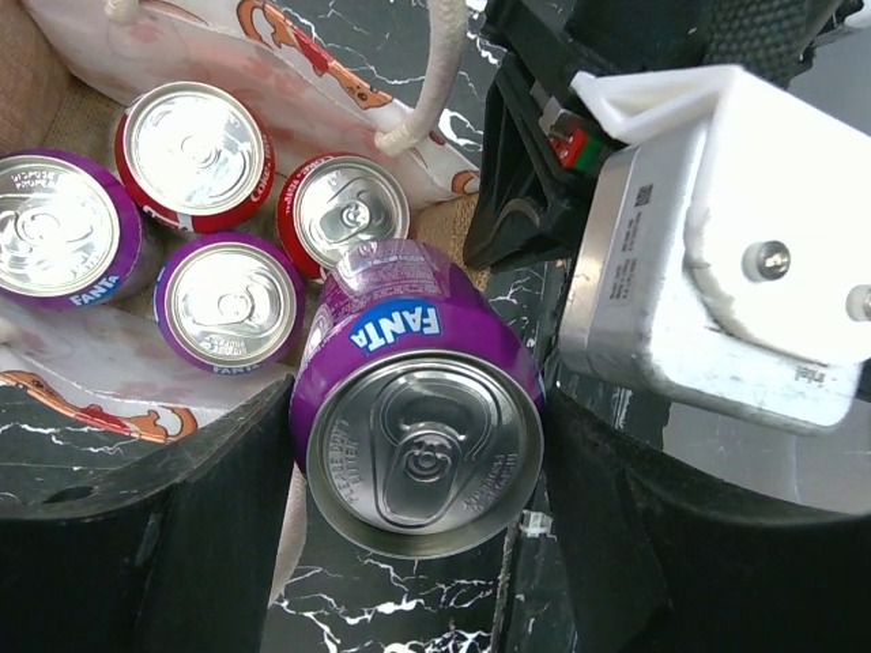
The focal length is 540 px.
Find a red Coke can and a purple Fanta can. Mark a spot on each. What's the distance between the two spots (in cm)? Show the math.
Red Coke can: pixel (195, 155), depth ~ 21.9 cm
Purple Fanta can: pixel (415, 404), depth ~ 11.5 cm
Gap across the image ~ 12.8 cm
Depth gap = 21.9 - 11.5 = 10.4 cm
Total distance = sqrt(gap across the image**2 + depth gap**2) = sqrt(12.8**2 + 10.4**2) = 16.5 cm
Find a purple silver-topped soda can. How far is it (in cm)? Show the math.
Location: (76, 244)
Edges: (80, 155), (80, 305)
Apparent size = 305 - 155 = 150 px
Real size ~ 6.1 cm
Depth = focal length * real size / apparent size = 540 * 6.1 / 150 = 22.0 cm
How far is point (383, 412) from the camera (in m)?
0.114
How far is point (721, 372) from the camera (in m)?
0.074
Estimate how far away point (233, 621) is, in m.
0.094
